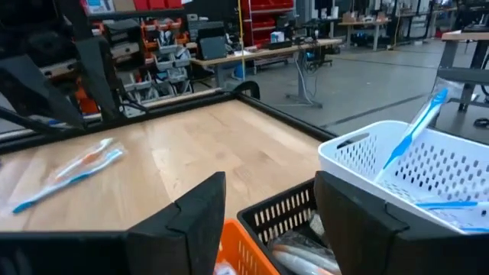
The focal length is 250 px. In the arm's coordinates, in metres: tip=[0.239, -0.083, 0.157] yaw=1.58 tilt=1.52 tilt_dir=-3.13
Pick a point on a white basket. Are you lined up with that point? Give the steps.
White basket: at (438, 174)
Going straight down, the gripper lands: below the image
Offset right in the image ≈ 0.216 m
Offset up in the image ≈ 0.165 m
Image right, in the arm's axes = (cos(yaw), sin(yaw)) = (cos(1.58), sin(1.58)) = (-0.009, 1.000)
Image up, in the arm's axes = (-sin(yaw), cos(yaw)) = (-1.000, -0.009)
Move = offset right × image right + offset up × image up = 0.216 × (-0.009, 1.000) + 0.165 × (-1.000, -0.009) = (-0.167, 0.215) m
New position = tip + move = (0.239, -0.083) + (-0.167, 0.215) = (0.072, 0.132) m
Length of the move = √((-0.167)² + 0.215²) = 0.272 m
Lined up (within 0.02 m)? 0.272 ≥ 0.02, so no
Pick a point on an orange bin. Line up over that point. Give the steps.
Orange bin: at (240, 252)
Going straight down, the gripper lands: below the image
Offset right in the image ≈ -0.029 m
Offset up in the image ≈ 0.074 m
Image right, in the arm's axes = (cos(yaw), sin(yaw)) = (cos(1.58), sin(1.58)) = (-0.009, 1.000)
Image up, in the arm's axes = (-sin(yaw), cos(yaw)) = (-1.000, -0.009)
Move = offset right × image right + offset up × image up = -0.029 × (-0.009, 1.000) + 0.074 × (-1.000, -0.009) = (-0.074, -0.030) m
New position = tip + move = (0.239, -0.083) + (-0.074, -0.030) = (0.165, -0.113) m
Length of the move = √((-0.074)² + (-0.030)²) = 0.080 m
Already lined up (within 0.02 m)? 0.080 ≥ 0.02, so no
